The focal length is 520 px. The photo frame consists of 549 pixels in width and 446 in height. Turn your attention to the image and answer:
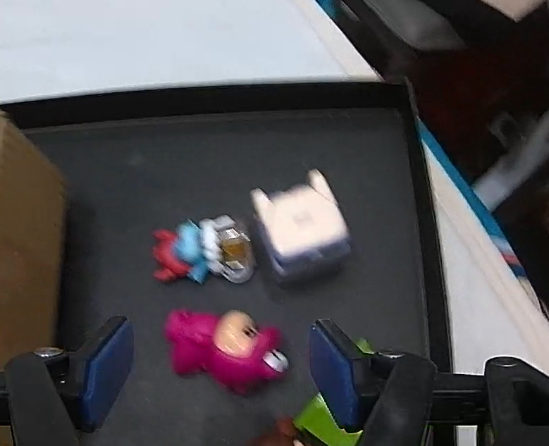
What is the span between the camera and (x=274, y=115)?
368 millimetres

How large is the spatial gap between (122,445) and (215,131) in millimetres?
219

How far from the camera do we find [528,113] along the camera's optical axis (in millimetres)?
728

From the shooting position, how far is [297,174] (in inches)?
13.72

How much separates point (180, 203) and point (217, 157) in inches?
1.65

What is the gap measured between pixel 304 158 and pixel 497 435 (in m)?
0.296

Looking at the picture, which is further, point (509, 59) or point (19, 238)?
point (509, 59)

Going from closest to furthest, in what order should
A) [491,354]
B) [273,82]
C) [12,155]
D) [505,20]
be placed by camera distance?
[12,155], [491,354], [273,82], [505,20]

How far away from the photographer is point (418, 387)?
0.085 m

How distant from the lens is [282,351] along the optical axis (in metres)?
0.300

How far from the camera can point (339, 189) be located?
344 mm

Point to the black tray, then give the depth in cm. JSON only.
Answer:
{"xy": [415, 189], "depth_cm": 33.5}

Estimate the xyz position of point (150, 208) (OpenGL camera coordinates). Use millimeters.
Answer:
(-82, 10, -342)

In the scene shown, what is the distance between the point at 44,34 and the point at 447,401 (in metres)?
0.476

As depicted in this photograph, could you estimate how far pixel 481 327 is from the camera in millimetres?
296

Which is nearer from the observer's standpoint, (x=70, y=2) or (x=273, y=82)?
(x=273, y=82)

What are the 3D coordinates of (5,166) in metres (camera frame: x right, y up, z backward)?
(-0.139, 0.029, -0.247)

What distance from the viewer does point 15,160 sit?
25.4 centimetres
